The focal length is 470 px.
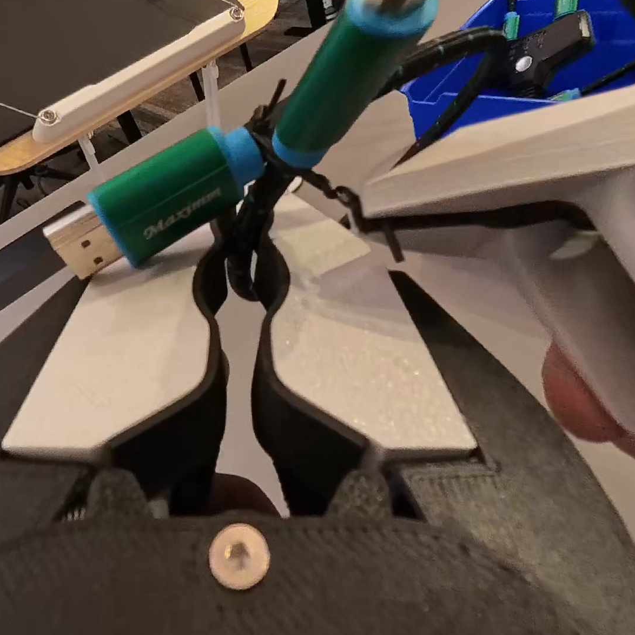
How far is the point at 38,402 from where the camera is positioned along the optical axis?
0.07m

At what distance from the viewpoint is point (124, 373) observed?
72mm

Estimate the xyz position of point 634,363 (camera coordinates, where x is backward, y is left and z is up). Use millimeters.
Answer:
(-112, -63, -7)

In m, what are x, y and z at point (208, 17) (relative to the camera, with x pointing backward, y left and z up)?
(-0.378, 0.098, 0.273)

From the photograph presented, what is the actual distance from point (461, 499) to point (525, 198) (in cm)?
5.4

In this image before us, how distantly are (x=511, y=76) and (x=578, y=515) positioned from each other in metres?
0.47

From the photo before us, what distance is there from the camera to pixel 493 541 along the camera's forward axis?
0.06 metres

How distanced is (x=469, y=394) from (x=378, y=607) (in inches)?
1.33

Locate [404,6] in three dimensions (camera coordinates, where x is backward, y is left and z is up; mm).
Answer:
(-59, -12, 42)

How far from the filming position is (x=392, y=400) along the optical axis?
0.246ft

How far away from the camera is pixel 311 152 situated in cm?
8.4

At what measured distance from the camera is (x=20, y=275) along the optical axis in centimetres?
48.8

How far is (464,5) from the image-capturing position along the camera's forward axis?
702 mm

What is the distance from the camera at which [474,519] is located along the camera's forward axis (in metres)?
0.07

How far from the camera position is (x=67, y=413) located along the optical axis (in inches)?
2.61
